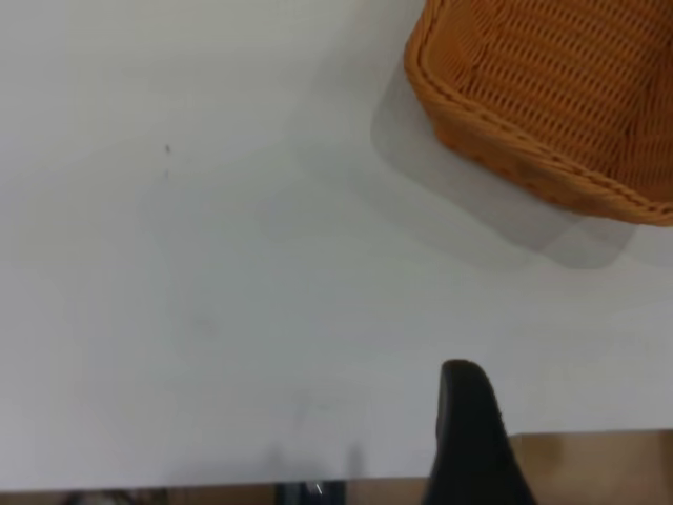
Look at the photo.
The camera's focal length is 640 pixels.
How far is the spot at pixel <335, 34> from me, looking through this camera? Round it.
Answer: 50 cm
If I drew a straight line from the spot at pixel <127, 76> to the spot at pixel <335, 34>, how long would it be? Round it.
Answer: 16 cm
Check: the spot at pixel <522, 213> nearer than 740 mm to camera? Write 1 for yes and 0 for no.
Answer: 1
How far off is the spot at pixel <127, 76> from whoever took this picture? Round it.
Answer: 48 cm
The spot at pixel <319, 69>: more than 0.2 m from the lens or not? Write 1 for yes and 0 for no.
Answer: 1
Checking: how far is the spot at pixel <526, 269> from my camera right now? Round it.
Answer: 45 cm
